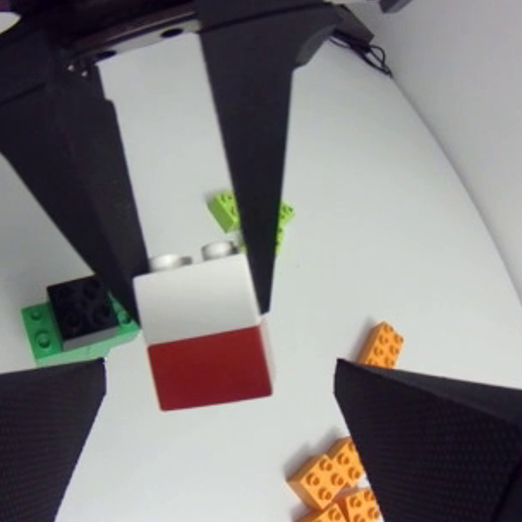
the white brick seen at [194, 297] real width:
18 mm
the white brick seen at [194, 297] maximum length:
31 mm
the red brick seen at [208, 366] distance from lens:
101 mm
